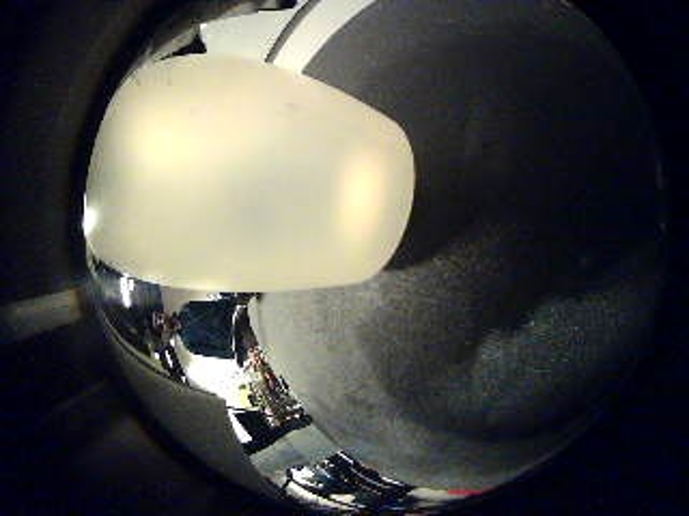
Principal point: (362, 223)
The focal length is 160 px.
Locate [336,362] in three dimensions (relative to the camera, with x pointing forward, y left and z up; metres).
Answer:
(0.089, 0.028, -0.098)

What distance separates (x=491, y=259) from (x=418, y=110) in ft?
0.256

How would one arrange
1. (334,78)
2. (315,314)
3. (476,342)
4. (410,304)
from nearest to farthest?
(476,342) → (410,304) → (315,314) → (334,78)

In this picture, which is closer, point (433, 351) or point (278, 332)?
point (433, 351)

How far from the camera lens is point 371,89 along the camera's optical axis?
0.102m

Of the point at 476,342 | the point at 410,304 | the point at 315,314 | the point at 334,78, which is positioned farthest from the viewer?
the point at 334,78

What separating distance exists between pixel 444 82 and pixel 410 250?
86mm

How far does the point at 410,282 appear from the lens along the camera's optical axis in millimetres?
65

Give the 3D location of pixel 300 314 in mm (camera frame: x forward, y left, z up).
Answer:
(129, 70, -85)

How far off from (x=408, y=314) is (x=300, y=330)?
12.5cm

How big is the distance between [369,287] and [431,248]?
1.50 inches

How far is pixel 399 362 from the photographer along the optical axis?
0.061m

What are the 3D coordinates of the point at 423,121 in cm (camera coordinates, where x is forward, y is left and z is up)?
(7.2, -2.4, 5.1)

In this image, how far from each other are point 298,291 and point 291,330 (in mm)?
56

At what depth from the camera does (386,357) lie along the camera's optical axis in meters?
0.066

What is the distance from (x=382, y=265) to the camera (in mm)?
76

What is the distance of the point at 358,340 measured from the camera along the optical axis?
0.079m

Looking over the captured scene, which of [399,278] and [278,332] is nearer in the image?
[399,278]

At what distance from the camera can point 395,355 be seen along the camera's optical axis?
6.3 centimetres

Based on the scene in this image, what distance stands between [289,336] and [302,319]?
0.192 ft

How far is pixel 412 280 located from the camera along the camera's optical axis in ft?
0.214

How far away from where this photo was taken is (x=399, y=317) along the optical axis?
0.065m

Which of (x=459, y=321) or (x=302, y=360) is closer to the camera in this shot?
(x=459, y=321)
